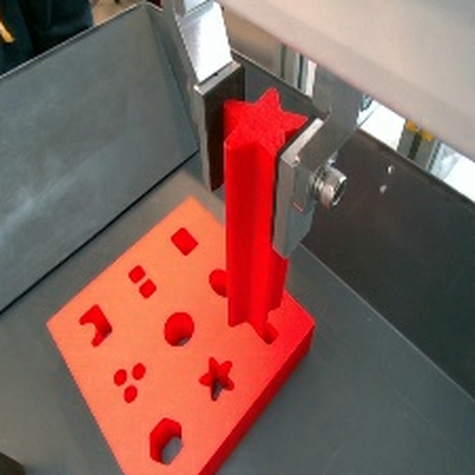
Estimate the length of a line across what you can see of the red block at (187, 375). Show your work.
Real span ≈ 23.3 cm
Edges: (94, 280), (243, 433)
Span in the image = √((243 - 94)² + (433 - 280)²) = 214 px
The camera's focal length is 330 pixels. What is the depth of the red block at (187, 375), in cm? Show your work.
Depth = focal length · real span / span in the image = 330 · 23.3 / 214 = 35.9 cm
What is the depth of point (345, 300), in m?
0.45
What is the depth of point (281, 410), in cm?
38.5
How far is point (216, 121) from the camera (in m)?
0.13
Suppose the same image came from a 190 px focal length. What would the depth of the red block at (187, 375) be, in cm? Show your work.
Depth = focal length · real span / span in the image = 190 · 23.3 / 214 = 20.7 cm
